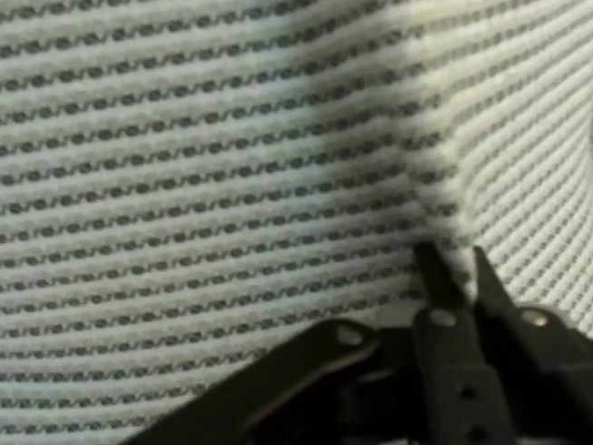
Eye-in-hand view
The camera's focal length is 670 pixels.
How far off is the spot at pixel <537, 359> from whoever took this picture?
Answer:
Looks like 112mm.
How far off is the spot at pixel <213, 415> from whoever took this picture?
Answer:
Looks like 99mm.
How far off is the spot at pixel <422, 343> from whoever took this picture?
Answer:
Looks like 118mm.
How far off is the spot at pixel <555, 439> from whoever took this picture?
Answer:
Looks like 98mm.
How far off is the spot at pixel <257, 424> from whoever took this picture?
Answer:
Looks like 97mm.
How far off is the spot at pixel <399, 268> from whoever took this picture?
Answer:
Looks like 167mm.
